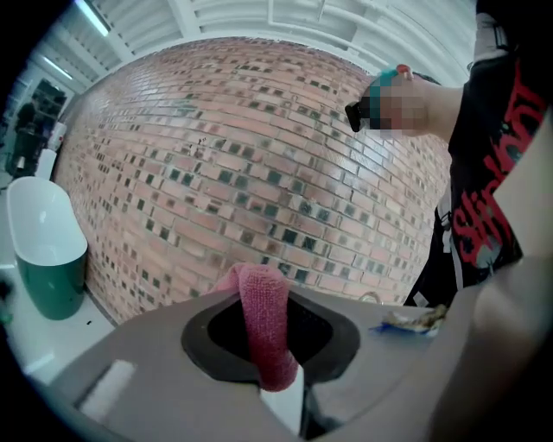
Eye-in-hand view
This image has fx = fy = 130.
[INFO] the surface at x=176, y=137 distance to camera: 44.6 centimeters
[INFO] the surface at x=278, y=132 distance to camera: 47.8 centimeters
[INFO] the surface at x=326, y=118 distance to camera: 49.4 centimeters
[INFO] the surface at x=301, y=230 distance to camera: 47.9 centimeters
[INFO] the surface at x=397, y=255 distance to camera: 51.3 centimeters
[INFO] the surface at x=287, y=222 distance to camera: 47.4 centimeters
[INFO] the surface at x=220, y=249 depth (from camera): 45.6 centimeters
